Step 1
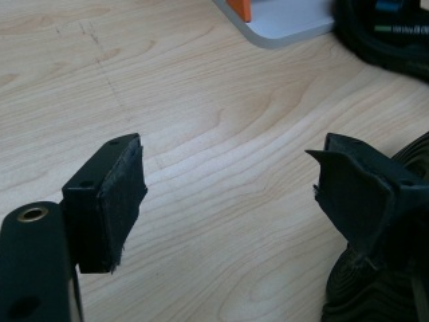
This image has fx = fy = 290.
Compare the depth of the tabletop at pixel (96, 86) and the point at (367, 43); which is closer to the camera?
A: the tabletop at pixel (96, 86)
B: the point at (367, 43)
A
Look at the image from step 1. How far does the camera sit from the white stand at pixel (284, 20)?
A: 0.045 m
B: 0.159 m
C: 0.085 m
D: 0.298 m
D
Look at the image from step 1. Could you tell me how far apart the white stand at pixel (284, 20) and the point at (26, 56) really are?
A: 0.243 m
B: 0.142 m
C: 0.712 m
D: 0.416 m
A
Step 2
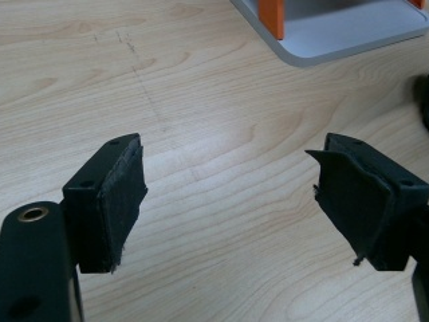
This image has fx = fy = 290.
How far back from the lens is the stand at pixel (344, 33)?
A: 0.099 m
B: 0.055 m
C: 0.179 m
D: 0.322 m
D
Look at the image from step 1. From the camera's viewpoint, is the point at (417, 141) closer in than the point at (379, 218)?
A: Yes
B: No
B
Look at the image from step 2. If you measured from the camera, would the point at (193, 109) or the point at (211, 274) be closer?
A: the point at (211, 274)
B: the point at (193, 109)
A
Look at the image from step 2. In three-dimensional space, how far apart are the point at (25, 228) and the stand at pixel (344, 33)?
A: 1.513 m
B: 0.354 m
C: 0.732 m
B
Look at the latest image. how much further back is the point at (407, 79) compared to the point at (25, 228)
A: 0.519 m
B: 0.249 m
B
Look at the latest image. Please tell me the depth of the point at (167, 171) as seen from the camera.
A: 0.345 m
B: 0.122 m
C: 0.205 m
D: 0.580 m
C
